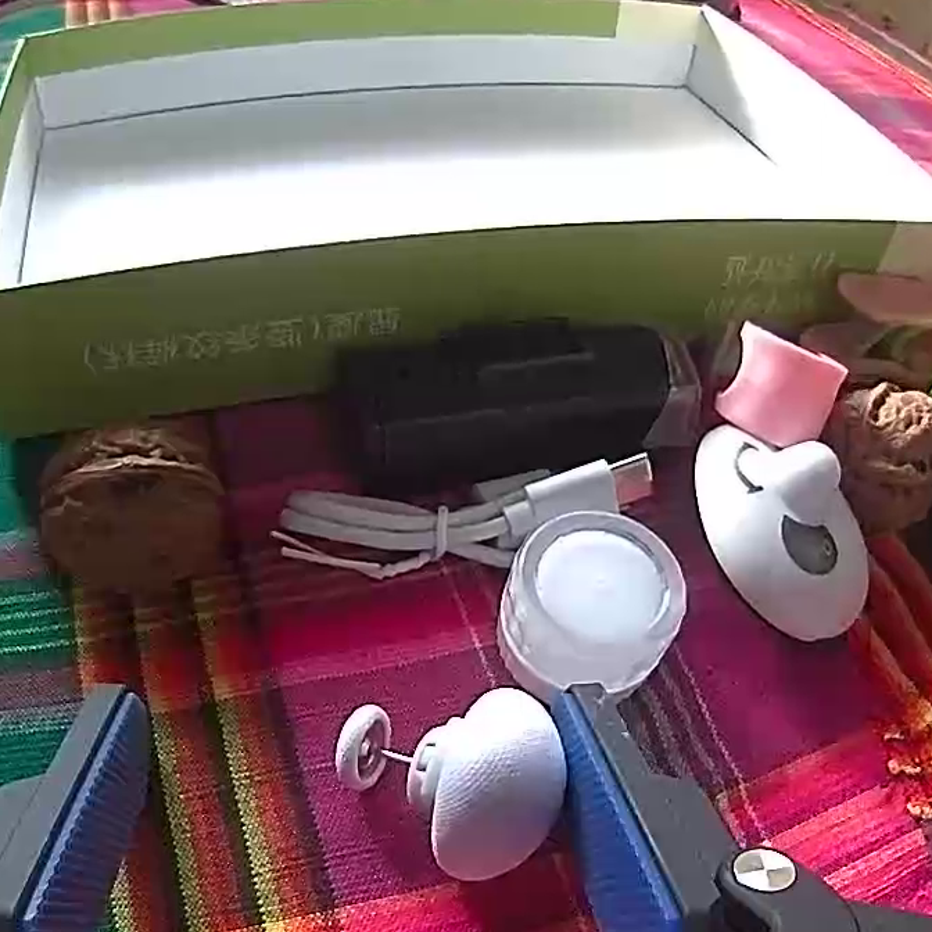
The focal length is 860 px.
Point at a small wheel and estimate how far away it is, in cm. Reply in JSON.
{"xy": [361, 741], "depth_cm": 12.0}
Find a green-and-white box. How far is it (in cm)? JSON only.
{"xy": [207, 203], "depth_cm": 21.6}
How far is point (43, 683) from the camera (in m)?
0.13
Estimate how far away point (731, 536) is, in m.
0.12
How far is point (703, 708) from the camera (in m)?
0.13
